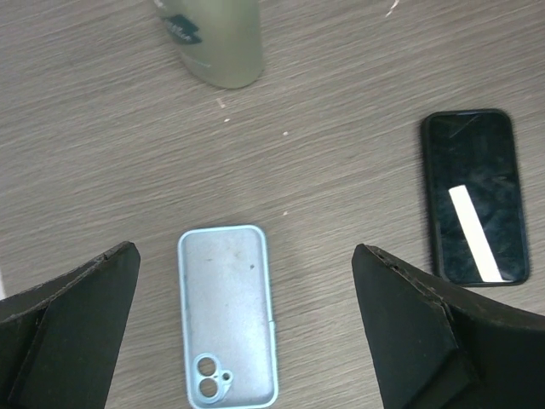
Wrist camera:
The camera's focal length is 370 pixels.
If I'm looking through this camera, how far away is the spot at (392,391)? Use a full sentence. The spot at (392,391) has a depth from the camera of 0.111 m.
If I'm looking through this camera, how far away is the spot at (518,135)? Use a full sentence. The spot at (518,135) has a depth from the camera of 0.332 m.
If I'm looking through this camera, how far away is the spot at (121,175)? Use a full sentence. The spot at (121,175) has a depth from the camera of 0.338 m.
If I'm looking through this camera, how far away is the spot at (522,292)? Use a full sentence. The spot at (522,292) has a depth from the camera of 0.315 m.
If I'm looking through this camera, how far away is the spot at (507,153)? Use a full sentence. The spot at (507,153) has a depth from the camera of 0.319 m.
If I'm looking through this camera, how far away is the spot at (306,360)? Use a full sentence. The spot at (306,360) has a depth from the camera of 0.313 m.
